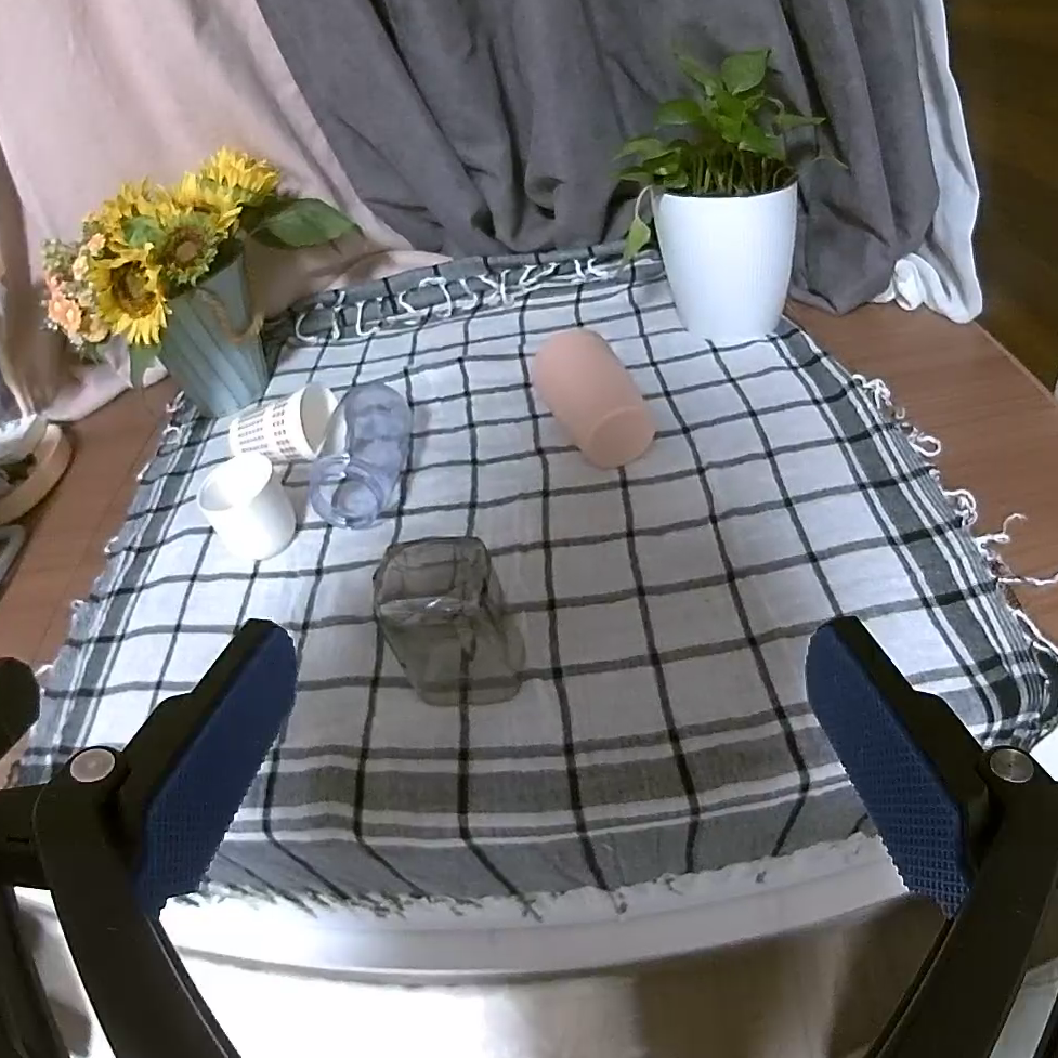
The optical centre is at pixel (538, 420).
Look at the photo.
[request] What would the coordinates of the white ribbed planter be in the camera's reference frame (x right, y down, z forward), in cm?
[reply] (15.9, -16.6, 55.6)
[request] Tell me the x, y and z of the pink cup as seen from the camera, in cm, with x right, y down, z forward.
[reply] (2.4, -4.8, 51.6)
